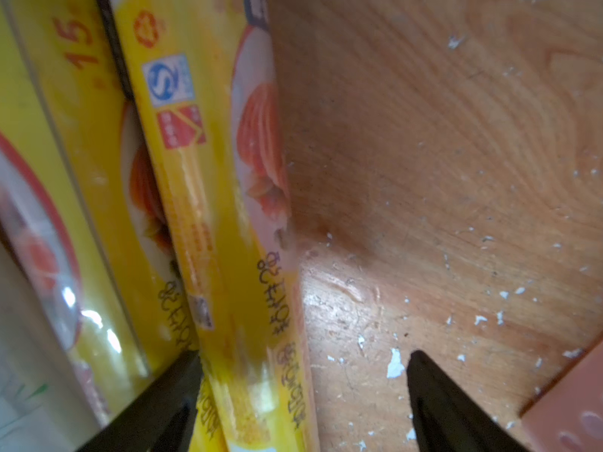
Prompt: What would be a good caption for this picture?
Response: A robot gripper hovers over bright yellow packages lying on a worn wooden surface.

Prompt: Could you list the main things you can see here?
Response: Yellow packages, a wooden surface, pale flecks, a pinkish-red object, dark gripper tips

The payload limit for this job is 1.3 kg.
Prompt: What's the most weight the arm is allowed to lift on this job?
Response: 1.3 kg

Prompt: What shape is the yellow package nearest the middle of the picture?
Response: It is long and narrow, like a slim rectangular box or bar.

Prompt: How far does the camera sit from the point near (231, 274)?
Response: About 76 millimetres from the camera.

